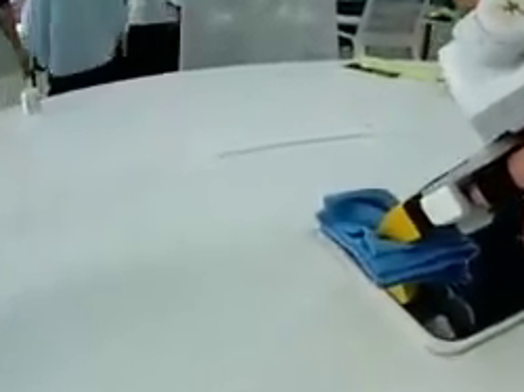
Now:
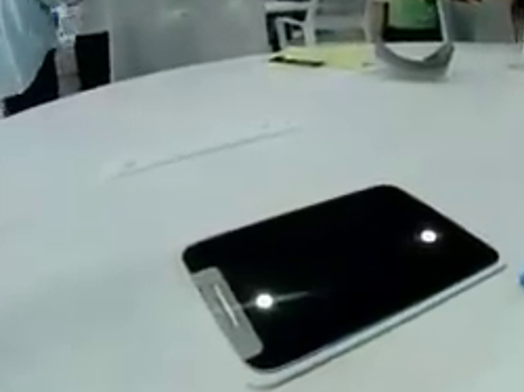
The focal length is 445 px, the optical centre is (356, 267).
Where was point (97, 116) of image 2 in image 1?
[177, 98]
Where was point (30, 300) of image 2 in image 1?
[148, 262]
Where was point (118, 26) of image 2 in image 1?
[190, 15]
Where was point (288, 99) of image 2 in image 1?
[376, 103]
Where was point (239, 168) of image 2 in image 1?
[353, 160]
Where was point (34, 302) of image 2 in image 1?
[154, 265]
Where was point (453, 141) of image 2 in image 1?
out of view
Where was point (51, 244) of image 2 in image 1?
[161, 209]
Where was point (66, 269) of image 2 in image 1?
[186, 234]
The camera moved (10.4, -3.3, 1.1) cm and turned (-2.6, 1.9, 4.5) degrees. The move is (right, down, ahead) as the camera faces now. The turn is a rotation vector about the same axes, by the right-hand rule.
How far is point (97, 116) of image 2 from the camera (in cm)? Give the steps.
Match in image 1: (177, 98)
Lens distortion: too large to triangulate
Depth by eye ≈ 69.2 cm
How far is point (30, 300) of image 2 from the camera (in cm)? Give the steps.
Match in image 1: (148, 262)
Lens distortion: too large to triangulate
Depth by eye ≈ 30.4 cm
